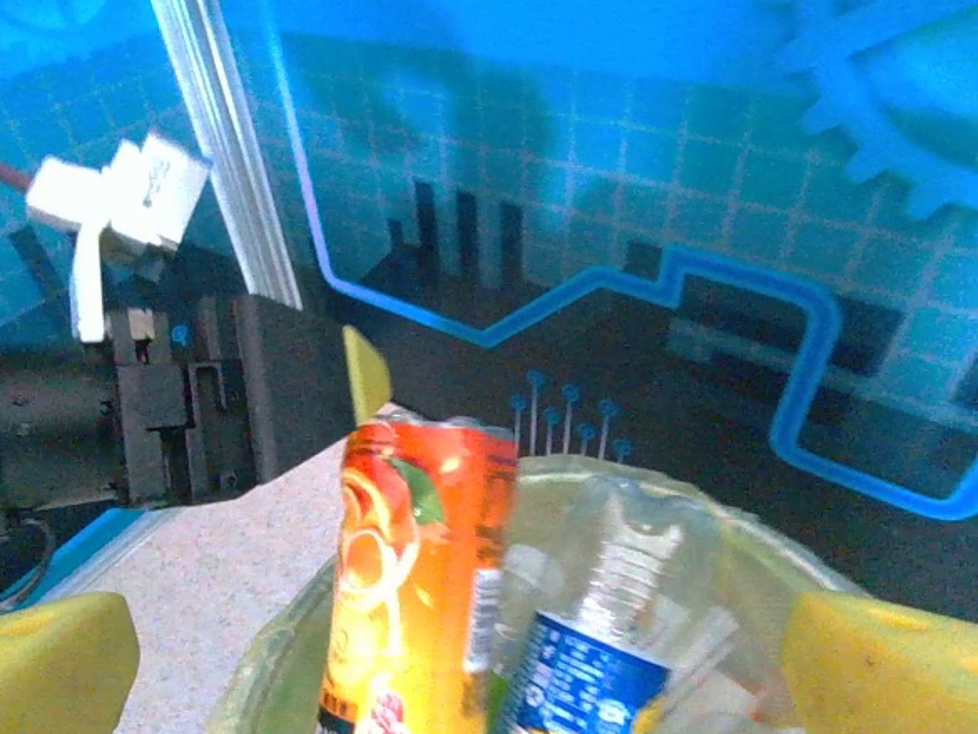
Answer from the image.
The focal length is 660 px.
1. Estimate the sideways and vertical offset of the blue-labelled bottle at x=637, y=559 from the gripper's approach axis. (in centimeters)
8 to the right, then 12 down
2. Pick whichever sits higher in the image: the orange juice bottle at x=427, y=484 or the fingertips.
the orange juice bottle at x=427, y=484
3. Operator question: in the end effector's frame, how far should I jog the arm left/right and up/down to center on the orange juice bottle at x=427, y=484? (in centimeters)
1 to the left, then 5 down
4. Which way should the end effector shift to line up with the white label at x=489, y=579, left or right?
right
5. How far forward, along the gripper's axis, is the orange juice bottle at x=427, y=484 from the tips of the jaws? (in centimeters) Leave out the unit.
11
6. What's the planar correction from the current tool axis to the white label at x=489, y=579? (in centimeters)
1 to the right, then 9 down
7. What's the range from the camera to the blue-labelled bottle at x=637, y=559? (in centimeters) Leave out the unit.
29
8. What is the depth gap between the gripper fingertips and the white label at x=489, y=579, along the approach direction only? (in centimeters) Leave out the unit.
10
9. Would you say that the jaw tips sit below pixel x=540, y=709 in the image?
no
